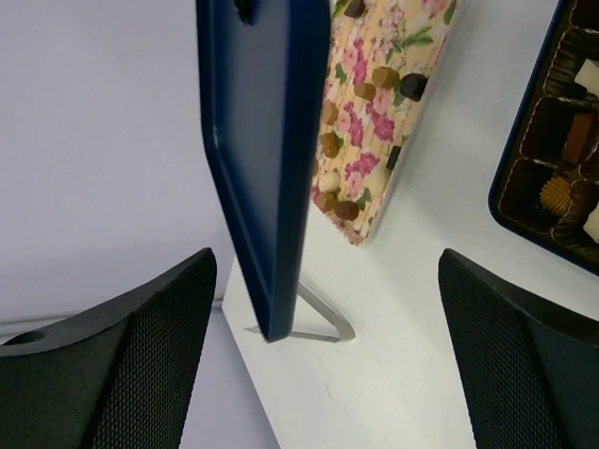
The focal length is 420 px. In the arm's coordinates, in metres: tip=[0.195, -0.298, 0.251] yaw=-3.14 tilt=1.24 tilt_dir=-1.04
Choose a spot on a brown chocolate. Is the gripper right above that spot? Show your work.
Brown chocolate: pixel (578, 142)
Going straight down, the gripper lands at: (573, 251)
Gap right in the image ≈ -0.006 m
Gap up in the image ≈ 0.073 m
Image right, in the arm's axes = (cos(yaw), sin(yaw)) = (cos(-3.14), sin(-3.14)) = (-1.000, -0.002)
Image up, in the arm's axes = (-sin(yaw), cos(yaw)) = (0.002, -1.000)
Move = gap right · image right + gap up · image up = -0.006 · (-1.000, -0.002) + 0.073 · (0.002, -1.000) = (0.006, -0.073) m
Goal = tip + move = (0.195, -0.298) + (0.006, -0.073) = (0.201, -0.371) m
Distance to move = √(0.006² + (-0.073)²) = 0.073 m
Lined up (within 0.02 m)? 0.073 ≥ 0.02, so no
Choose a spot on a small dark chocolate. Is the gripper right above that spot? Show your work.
Small dark chocolate: pixel (413, 84)
Going straight down, the gripper lands at: (573, 251)
Gap right in the image ≈ -0.164 m
Gap up in the image ≈ 0.163 m
Image right, in the arm's axes = (cos(yaw), sin(yaw)) = (cos(-3.14), sin(-3.14)) = (-1.000, -0.002)
Image up, in the arm's axes = (-sin(yaw), cos(yaw)) = (0.002, -1.000)
Move = gap right · image right + gap up · image up = -0.164 · (-1.000, -0.002) + 0.163 · (0.002, -1.000) = (0.164, -0.163) m
Goal = tip + move = (0.195, -0.298) + (0.164, -0.163) = (0.359, -0.461) m
Distance to move = √(0.164² + (-0.163)²) = 0.231 m
Lined up (within 0.02 m)? 0.231 ≥ 0.02, so no
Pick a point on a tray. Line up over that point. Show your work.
Tray: pixel (401, 31)
Going straight down, the gripper lands at: (573, 251)
Gap right in the image ≈ -0.190 m
Gap up in the image ≈ 0.233 m
Image right, in the arm's axes = (cos(yaw), sin(yaw)) = (cos(-3.14), sin(-3.14)) = (-1.000, -0.002)
Image up, in the arm's axes = (-sin(yaw), cos(yaw)) = (0.002, -1.000)
Move = gap right · image right + gap up · image up = -0.190 · (-1.000, -0.002) + 0.233 · (0.002, -1.000) = (0.190, -0.233) m
Goal = tip + move = (0.195, -0.298) + (0.190, -0.233) = (0.385, -0.531) m
Distance to move = √(0.190² + (-0.233)²) = 0.301 m
Lined up to begin with (within 0.02 m)? 0.301 ≥ 0.02, so no
